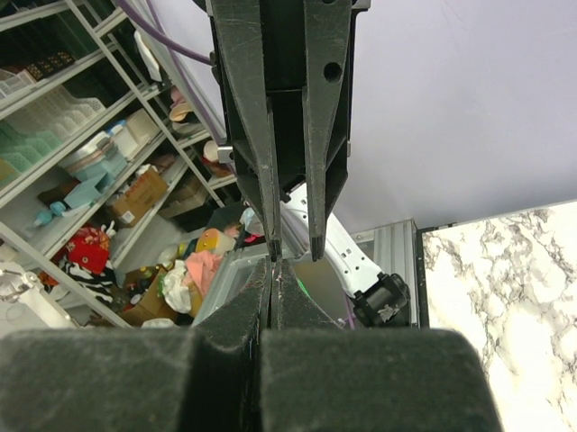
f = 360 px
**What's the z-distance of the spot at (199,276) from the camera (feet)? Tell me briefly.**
6.9ft, roughly.

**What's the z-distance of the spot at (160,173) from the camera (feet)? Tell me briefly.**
8.9ft, roughly.

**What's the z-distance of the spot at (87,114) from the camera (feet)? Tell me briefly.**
7.6ft, roughly.

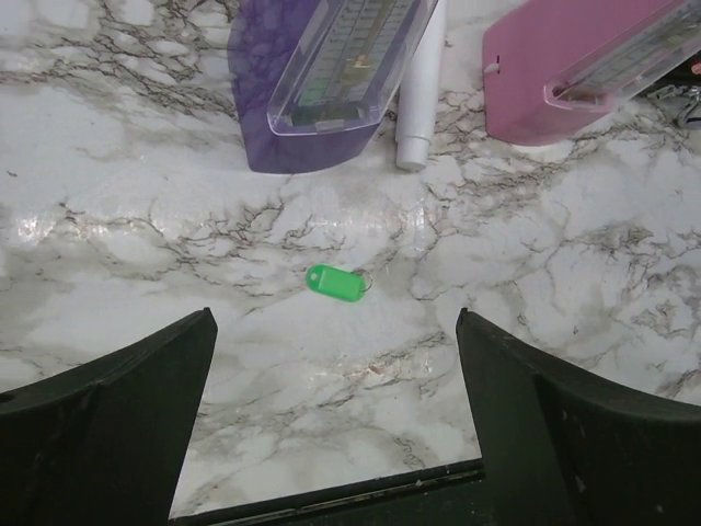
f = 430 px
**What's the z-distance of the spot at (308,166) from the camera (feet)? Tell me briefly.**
1.1ft, roughly.

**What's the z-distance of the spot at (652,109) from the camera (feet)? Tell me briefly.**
1.6ft, roughly.

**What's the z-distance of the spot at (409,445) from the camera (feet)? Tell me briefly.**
1.2ft, roughly.

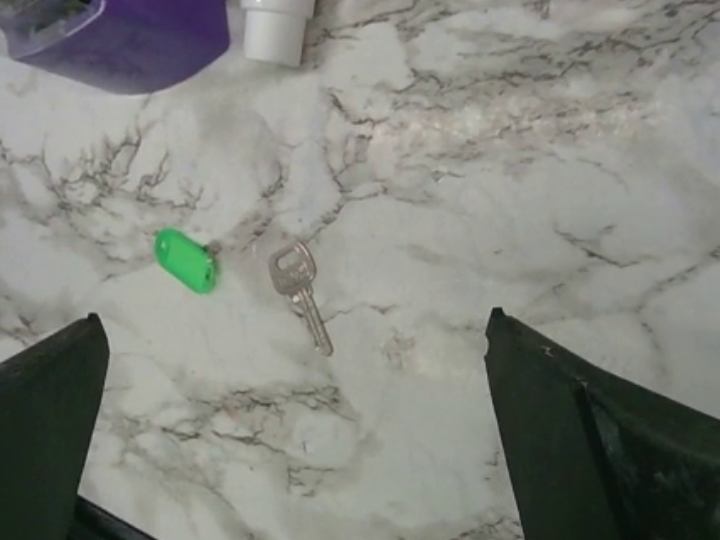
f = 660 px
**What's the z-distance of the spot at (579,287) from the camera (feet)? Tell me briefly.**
0.8ft, roughly.

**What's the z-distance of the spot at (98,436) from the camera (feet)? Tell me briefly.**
1.3ft, roughly.

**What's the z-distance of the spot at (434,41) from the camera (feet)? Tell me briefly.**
0.8ft, roughly.

